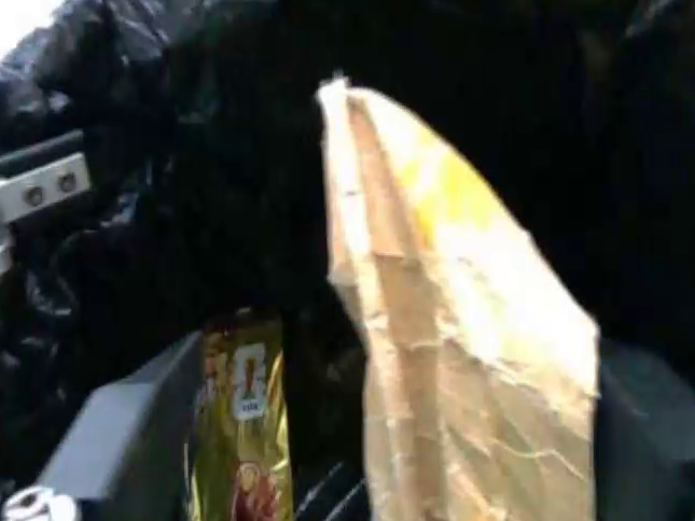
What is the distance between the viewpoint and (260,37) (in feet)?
0.659

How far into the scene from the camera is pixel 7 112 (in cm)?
17.5

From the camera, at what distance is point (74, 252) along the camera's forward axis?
0.212 metres

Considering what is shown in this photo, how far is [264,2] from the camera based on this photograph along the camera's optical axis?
0.633ft

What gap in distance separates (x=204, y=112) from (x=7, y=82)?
0.068 metres

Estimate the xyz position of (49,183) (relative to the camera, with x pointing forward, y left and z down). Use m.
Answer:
(0.176, 0.101, -0.020)

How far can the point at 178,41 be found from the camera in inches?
7.50

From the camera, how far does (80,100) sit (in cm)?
19.0

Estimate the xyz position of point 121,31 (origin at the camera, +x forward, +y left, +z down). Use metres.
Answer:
(0.189, 0.081, -0.062)

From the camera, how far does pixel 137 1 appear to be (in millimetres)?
189

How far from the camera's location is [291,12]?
0.200 meters
